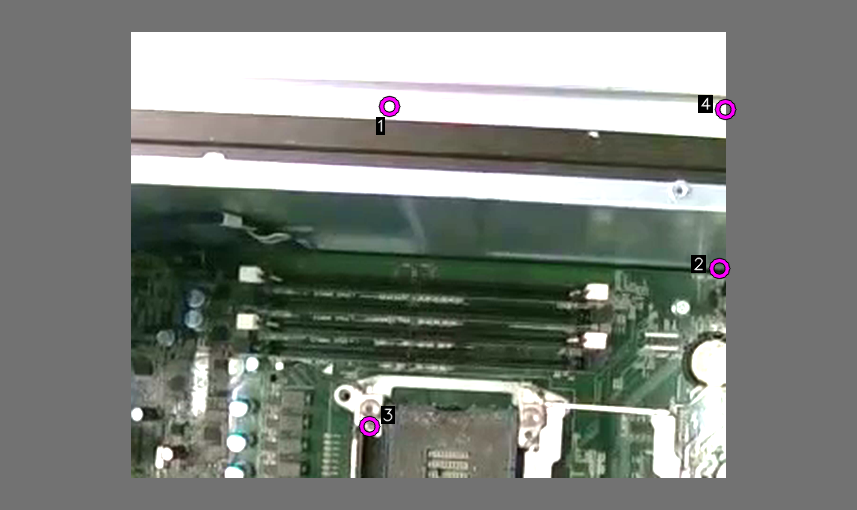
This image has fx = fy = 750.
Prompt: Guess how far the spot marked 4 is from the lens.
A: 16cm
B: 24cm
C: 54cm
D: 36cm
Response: D: 36cm

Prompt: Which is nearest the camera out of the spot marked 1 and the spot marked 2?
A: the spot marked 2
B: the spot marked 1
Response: A: the spot marked 2

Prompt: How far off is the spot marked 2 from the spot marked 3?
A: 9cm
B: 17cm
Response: B: 17cm

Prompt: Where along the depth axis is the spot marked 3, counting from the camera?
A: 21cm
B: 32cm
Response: B: 32cm

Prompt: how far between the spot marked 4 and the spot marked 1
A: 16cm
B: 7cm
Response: A: 16cm

